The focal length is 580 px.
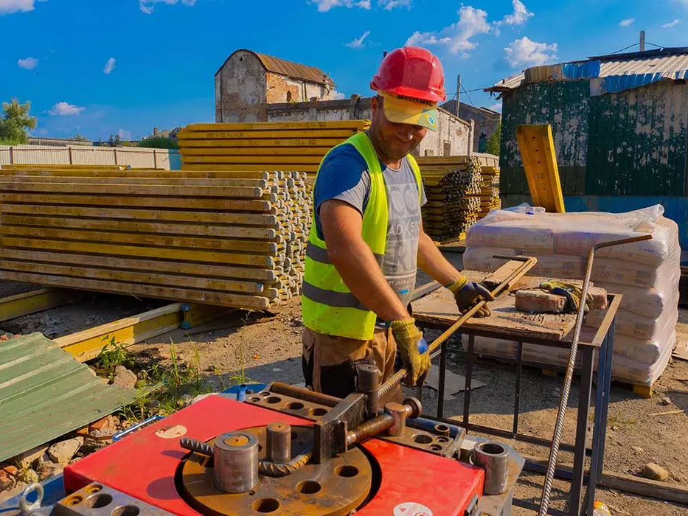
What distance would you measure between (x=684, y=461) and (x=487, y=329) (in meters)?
2.31

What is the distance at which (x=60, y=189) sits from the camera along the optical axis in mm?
7388

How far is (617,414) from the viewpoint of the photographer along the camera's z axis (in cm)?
486

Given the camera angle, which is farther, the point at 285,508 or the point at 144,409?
the point at 144,409

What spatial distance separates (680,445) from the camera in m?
4.39

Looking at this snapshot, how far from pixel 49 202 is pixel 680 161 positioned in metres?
9.21

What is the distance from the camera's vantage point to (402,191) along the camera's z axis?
99.2 inches

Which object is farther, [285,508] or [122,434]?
[122,434]

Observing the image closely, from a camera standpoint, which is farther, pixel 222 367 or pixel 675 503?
pixel 222 367

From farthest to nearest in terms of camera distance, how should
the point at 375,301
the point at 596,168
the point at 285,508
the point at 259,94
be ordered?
1. the point at 259,94
2. the point at 596,168
3. the point at 375,301
4. the point at 285,508

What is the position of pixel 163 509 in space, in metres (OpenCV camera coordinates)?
(-0.32, 0.45, 1.03)

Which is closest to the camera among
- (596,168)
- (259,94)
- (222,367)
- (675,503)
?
(675,503)

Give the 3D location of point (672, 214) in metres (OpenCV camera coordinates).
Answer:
(5.12, -0.69, 9.35)

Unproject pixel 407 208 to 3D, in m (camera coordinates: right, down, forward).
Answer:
(0.27, -0.21, 2.53)

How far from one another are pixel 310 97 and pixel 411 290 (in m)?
29.8

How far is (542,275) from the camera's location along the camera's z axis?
5260mm

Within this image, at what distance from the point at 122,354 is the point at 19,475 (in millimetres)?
2209

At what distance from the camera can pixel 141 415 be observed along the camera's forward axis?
4.42 m

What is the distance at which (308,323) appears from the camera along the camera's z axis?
2501 millimetres

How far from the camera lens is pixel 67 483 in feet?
3.83

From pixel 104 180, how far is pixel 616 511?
6.42 metres

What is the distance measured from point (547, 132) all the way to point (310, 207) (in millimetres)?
3002

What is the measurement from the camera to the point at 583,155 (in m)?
9.82
